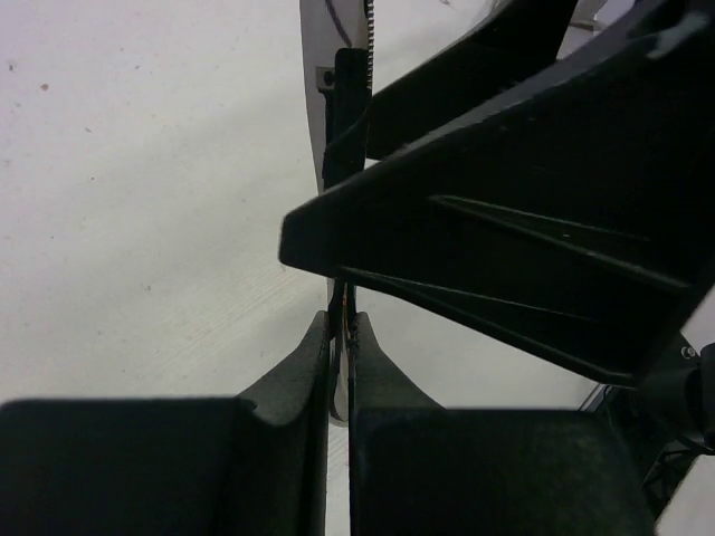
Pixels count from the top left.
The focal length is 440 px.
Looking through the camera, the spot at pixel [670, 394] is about 14.9 inches away.
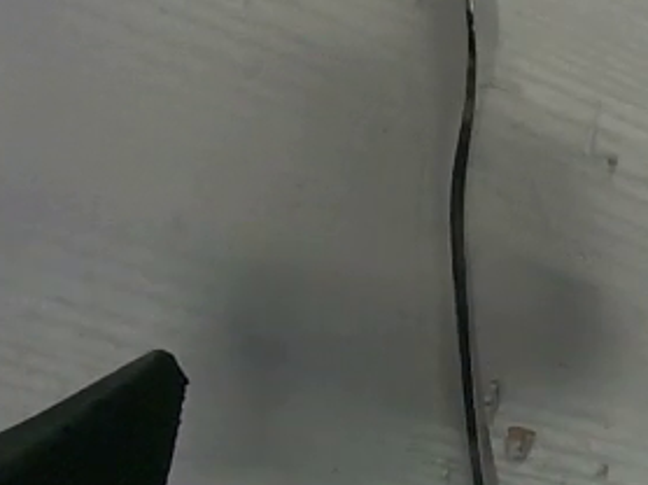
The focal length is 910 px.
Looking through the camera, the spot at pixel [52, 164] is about 6.7 inches away.
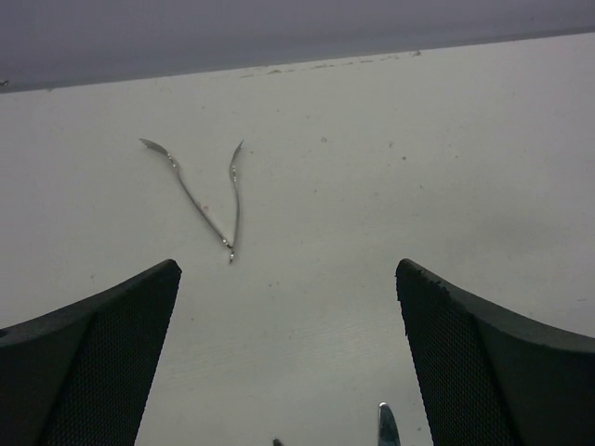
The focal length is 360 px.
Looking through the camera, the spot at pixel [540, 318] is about 14.9 inches away.
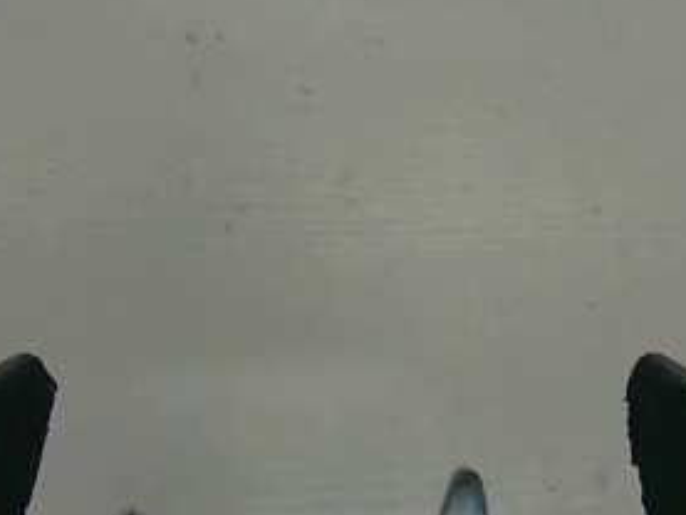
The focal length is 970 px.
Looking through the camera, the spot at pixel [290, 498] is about 11.7 inches away.
